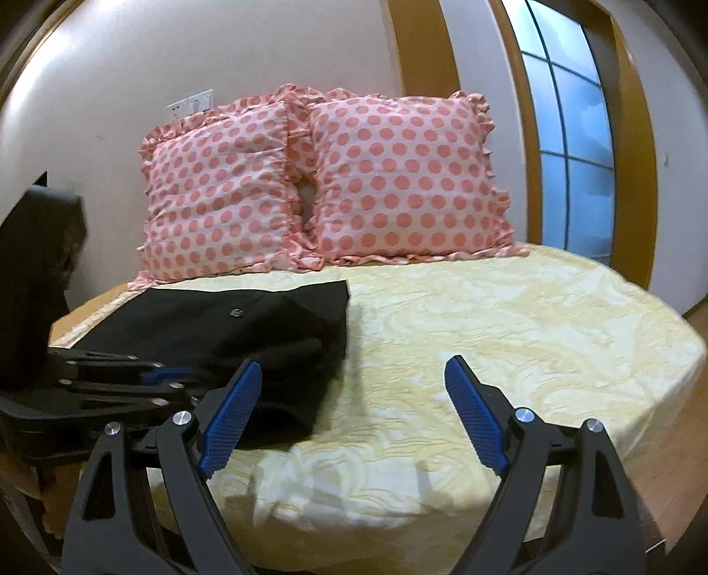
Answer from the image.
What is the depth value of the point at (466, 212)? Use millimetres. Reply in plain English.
The point at (466, 212) sits about 489 mm away.
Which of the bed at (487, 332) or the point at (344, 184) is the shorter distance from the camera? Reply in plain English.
Going with the bed at (487, 332).
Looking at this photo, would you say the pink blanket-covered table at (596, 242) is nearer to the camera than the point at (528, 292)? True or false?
There isn't a pink blanket-covered table in this view.
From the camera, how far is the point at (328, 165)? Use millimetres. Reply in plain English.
526 mm from the camera.
